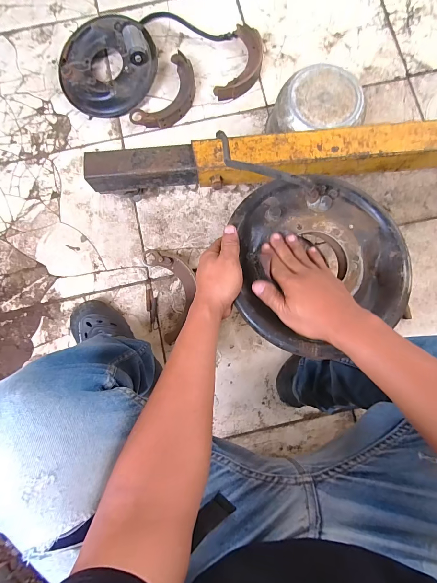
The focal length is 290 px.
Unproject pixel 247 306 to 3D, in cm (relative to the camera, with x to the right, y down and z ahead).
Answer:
(3.9, 1.9, 38.8)

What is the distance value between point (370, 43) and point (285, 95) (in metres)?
0.376

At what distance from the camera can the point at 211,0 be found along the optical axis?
0.826m

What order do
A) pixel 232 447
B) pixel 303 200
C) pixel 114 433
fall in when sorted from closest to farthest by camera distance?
pixel 114 433, pixel 232 447, pixel 303 200

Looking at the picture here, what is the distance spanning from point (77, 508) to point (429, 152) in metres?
0.808

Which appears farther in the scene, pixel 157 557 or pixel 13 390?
pixel 13 390

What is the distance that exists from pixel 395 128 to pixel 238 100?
15.84 inches

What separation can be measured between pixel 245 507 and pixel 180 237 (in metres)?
0.579

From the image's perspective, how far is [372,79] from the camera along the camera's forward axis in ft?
2.594

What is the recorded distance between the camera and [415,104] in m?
0.777

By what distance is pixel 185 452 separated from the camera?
0.266 m

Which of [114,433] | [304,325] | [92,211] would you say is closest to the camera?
[114,433]

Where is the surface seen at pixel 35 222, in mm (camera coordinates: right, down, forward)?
(-474, -180, 755)

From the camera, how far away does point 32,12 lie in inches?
32.46

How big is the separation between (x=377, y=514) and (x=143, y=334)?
0.549 metres

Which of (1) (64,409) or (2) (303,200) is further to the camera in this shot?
(2) (303,200)

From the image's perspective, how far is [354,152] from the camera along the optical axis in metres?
0.588

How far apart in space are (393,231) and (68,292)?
2.337 feet

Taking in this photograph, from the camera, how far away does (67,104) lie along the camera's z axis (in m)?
0.788

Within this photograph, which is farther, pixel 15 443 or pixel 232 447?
pixel 232 447

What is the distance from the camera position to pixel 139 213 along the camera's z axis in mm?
756

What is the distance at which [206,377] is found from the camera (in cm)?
32.0

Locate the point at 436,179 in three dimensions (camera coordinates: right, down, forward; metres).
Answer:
(0.567, -0.290, 0.756)
